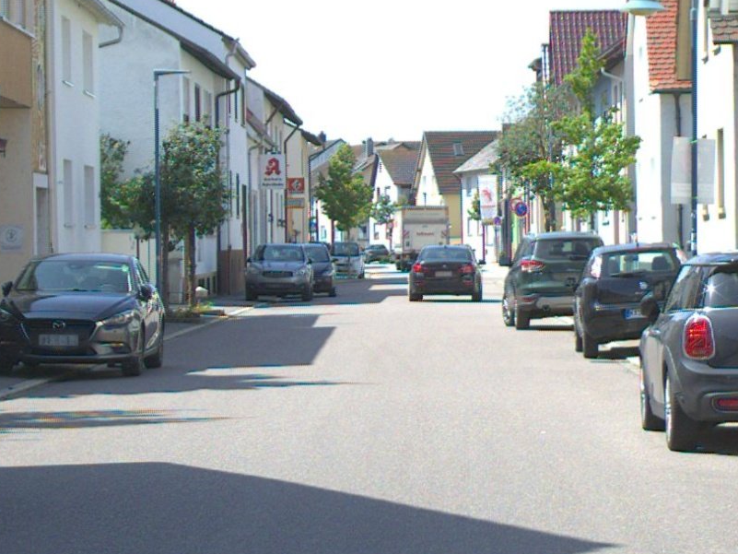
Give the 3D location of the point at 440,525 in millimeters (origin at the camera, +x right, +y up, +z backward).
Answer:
(383, -1325, -16925)

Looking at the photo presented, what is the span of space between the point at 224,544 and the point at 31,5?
38868mm

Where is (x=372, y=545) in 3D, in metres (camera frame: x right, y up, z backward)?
(0.02, -1.33, -15.72)

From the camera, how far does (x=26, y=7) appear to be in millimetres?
52399

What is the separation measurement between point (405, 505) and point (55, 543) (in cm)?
279

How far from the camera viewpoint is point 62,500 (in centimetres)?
1863

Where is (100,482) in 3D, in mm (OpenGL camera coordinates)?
(-1707, -1298, -20109)

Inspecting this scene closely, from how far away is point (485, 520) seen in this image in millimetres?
17120

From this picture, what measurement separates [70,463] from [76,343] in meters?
15.2

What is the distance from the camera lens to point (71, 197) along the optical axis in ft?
196

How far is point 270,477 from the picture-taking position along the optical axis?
65.1 ft

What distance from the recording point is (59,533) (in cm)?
1665

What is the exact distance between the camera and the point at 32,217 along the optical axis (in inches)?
2249

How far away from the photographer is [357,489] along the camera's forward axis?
1902 cm

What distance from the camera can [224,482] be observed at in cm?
1971
